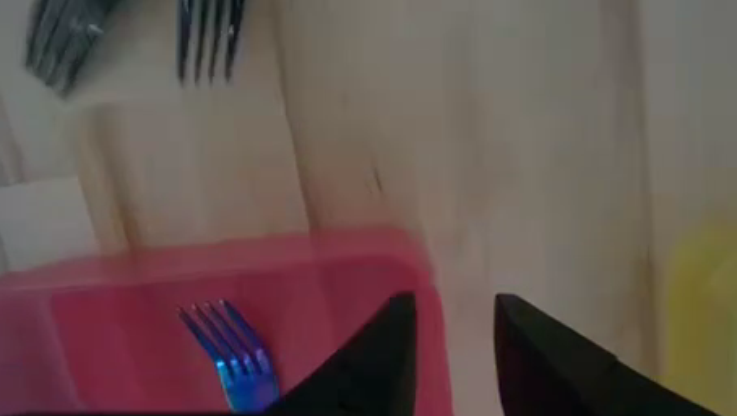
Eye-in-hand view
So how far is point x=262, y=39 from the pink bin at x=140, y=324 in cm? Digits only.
13.4
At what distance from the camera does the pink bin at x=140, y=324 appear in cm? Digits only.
24.0
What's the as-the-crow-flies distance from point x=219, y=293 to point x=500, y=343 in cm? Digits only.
16.4
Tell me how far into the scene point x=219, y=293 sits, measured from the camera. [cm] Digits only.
23.3
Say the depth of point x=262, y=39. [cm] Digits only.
21.0
